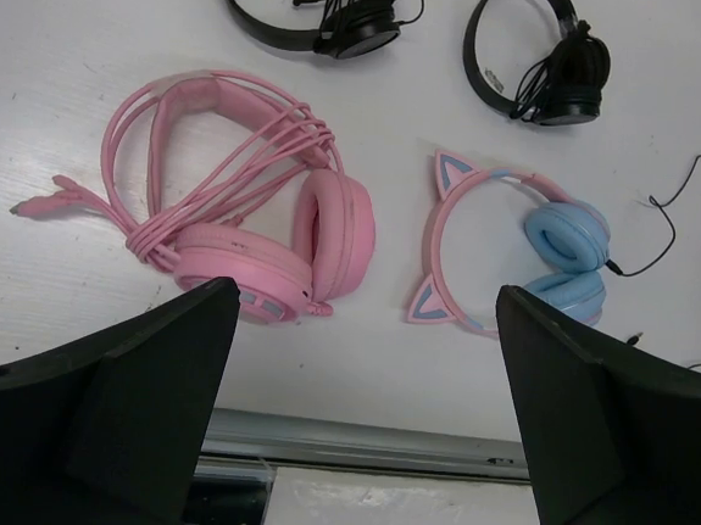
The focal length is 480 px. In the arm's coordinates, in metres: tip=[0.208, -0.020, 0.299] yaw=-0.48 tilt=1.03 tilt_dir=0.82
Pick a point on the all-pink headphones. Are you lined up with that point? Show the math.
All-pink headphones: at (284, 281)
Going straight down, the gripper lands at: (259, 282)
Error right in the picture ≈ 0.018 m
Error up in the picture ≈ 0.000 m
Picture right, in the arm's axes = (cos(yaw), sin(yaw)) = (cos(-0.48), sin(-0.48)) = (0.887, -0.462)
Picture up, in the arm's axes = (-sin(yaw), cos(yaw)) = (0.462, 0.887)
Move = error right · picture right + error up · picture up = 0.018 · (0.887, -0.462) + 0.000 · (0.462, 0.887) = (0.016, -0.008) m
New position = tip + move = (0.208, -0.020) + (0.016, -0.008) = (0.224, -0.028) m
Distance to move = √(0.016² + (-0.008)²) = 0.018 m
Lined up (within 0.02 m)? 0.018 < 0.02, so yes
